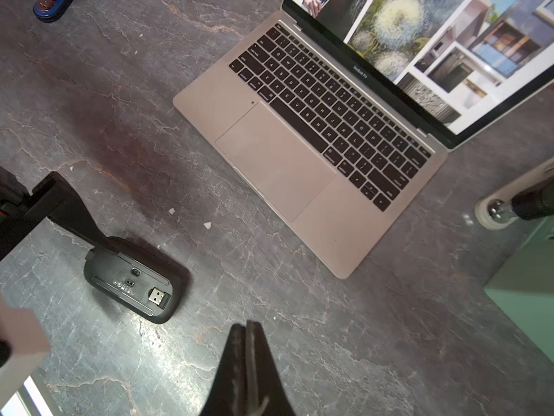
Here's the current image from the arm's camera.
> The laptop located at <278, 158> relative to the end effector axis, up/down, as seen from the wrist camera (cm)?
up by 0.2 cm
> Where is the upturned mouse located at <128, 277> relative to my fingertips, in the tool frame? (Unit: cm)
left by 12.6 cm, down by 8.9 cm, forward by 12.7 cm
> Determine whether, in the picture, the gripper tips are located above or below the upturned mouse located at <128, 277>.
below
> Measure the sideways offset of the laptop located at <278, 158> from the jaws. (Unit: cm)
right by 4.2 cm
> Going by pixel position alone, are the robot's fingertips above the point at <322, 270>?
no
